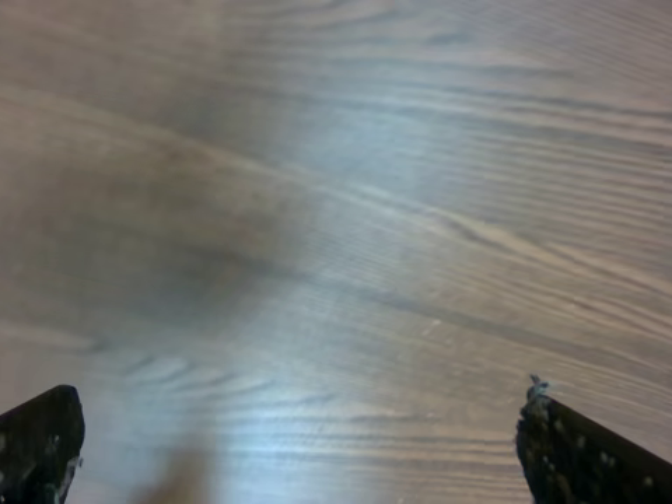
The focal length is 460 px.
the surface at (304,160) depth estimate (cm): 32.2
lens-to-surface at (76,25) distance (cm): 28.3
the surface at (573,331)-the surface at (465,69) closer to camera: surface at (465,69)
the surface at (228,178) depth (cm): 31.7
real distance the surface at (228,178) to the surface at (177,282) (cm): 8.5
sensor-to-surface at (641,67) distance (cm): 34.1
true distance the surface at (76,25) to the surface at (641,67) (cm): 39.4
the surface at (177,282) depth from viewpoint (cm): 32.7
